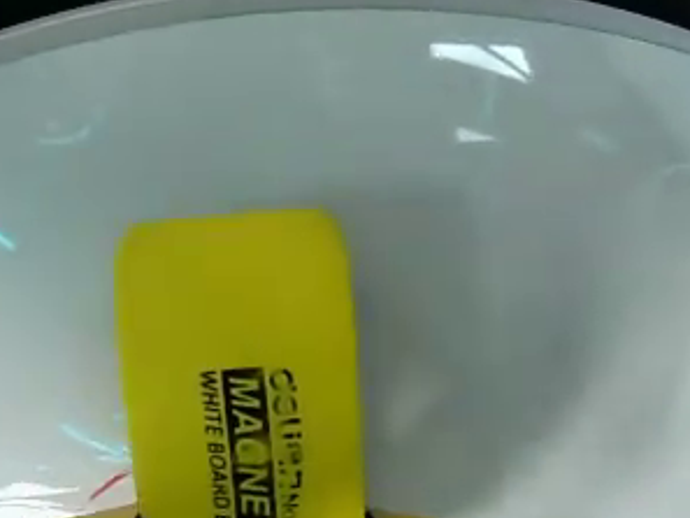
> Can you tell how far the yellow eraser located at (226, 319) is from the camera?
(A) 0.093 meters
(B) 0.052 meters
(A)
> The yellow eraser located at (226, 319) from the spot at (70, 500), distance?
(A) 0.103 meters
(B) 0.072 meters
(B)
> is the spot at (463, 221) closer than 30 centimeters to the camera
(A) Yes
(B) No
(A)
